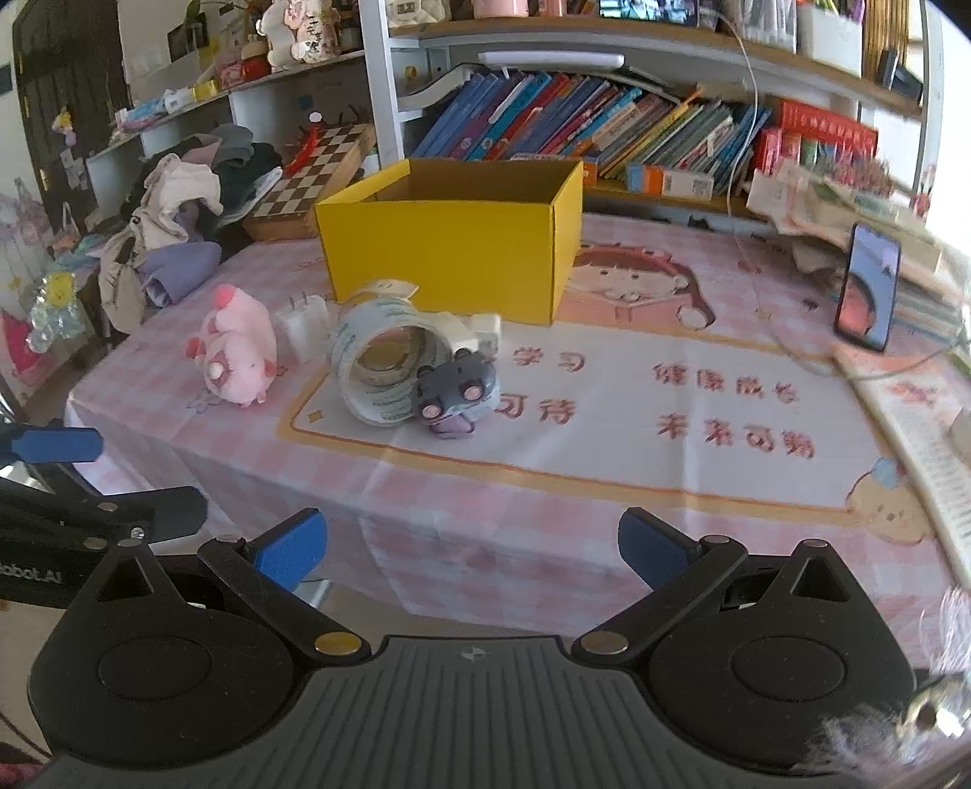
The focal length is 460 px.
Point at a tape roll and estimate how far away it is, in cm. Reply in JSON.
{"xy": [375, 360], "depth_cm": 36.1}
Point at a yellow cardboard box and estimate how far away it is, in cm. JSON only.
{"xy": [487, 237], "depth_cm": 37.6}
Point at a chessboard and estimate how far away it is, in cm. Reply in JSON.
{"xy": [284, 215], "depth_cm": 64.1}
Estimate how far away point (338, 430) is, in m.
0.330
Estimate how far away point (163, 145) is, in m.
0.898
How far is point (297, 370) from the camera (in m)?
0.392
